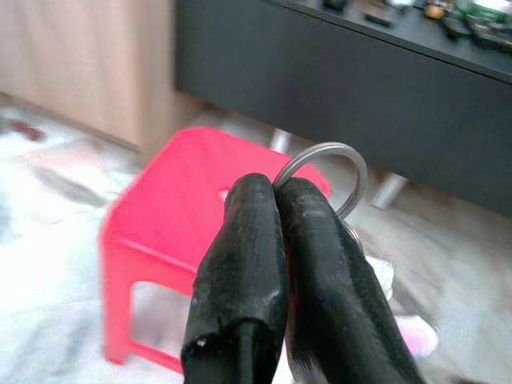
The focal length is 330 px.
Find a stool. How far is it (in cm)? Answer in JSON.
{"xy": [158, 230], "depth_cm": 42.1}
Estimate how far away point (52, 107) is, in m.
1.000
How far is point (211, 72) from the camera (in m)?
0.933
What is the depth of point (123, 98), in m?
0.883
